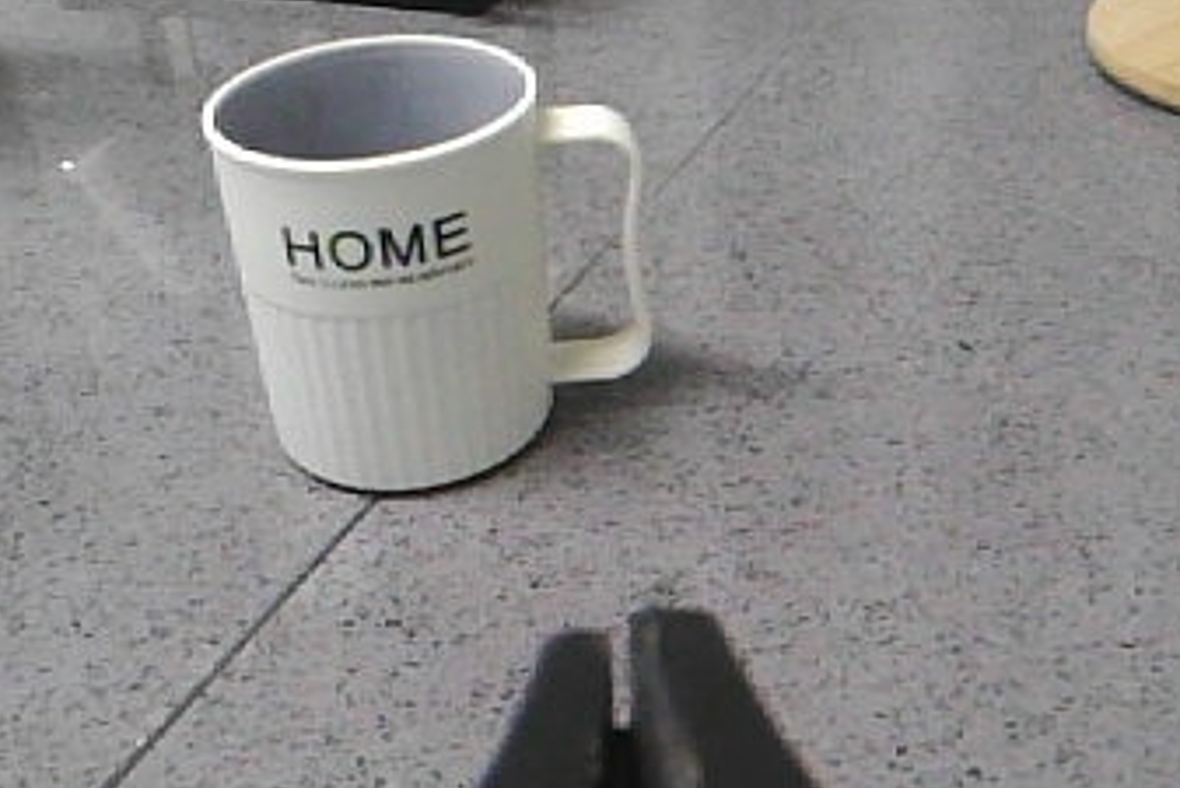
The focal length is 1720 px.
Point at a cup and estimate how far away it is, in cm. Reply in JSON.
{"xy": [414, 211], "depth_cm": 40.2}
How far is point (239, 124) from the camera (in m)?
0.43
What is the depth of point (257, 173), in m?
0.40
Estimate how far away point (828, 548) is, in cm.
42.0
